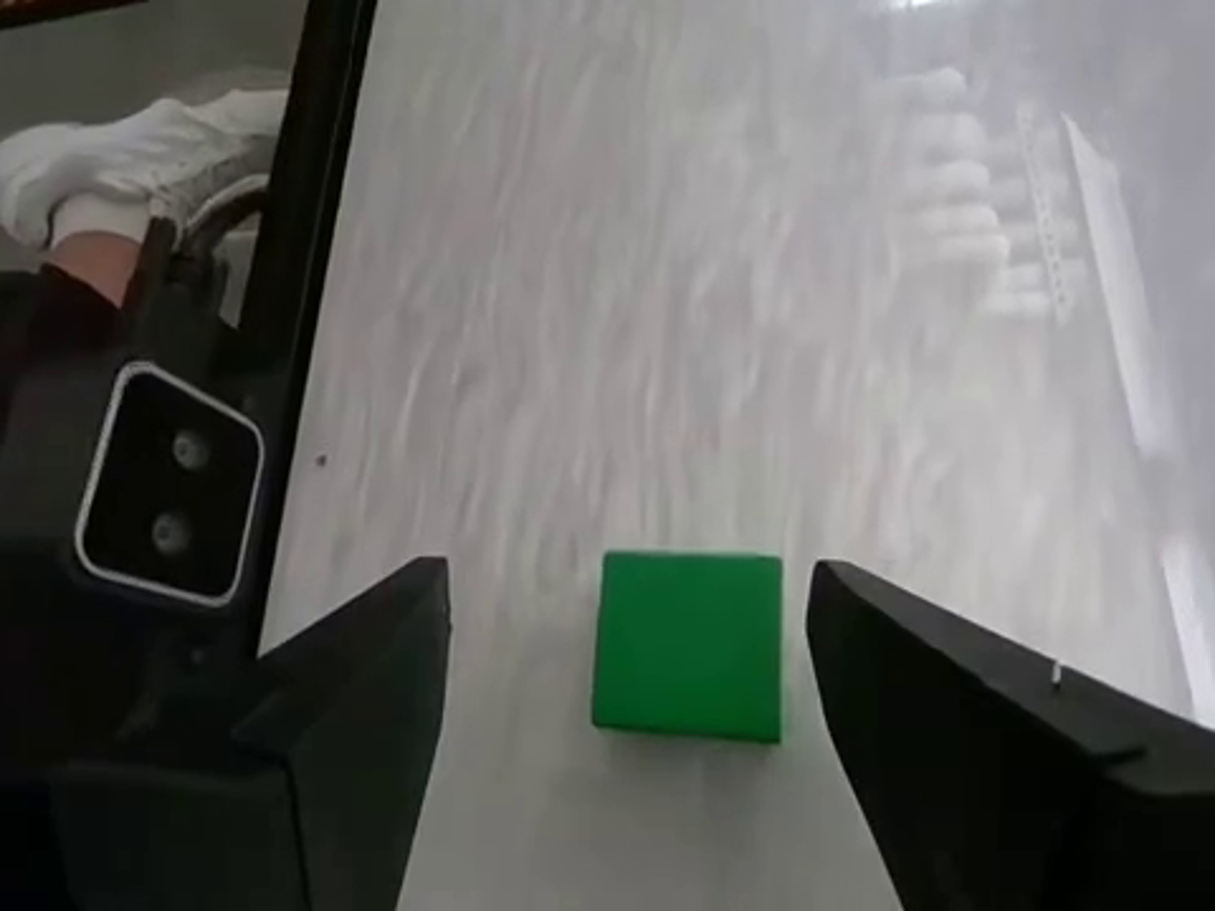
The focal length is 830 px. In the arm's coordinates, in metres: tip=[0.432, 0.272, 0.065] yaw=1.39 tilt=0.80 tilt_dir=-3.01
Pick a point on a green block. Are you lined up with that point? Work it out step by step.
Green block: at (689, 644)
Where the gripper would land if lowered vertically: (675, 638)
Error right in the image ≈ 0.002 m
Error up in the image ≈ -0.001 m
Image right, in the arm's axes = (cos(yaw), sin(yaw)) = (cos(1.39), sin(1.39)) = (0.180, 0.984)
Image up, in the arm's axes = (-sin(yaw), cos(yaw)) = (-0.984, 0.180)
Move = error right × image right + error up × image up = 0.002 × (0.180, 0.984) + (-0.001) × (-0.984, 0.180) = (0.001, 0.002) m
Goal = tip + move = (0.432, 0.272) + (0.001, 0.002) = (0.433, 0.274) m
Length of the move = √(0.001² + 0.002²) = 0.002 m
Lined up (within 0.02 m)? 0.002 < 0.02, so yes
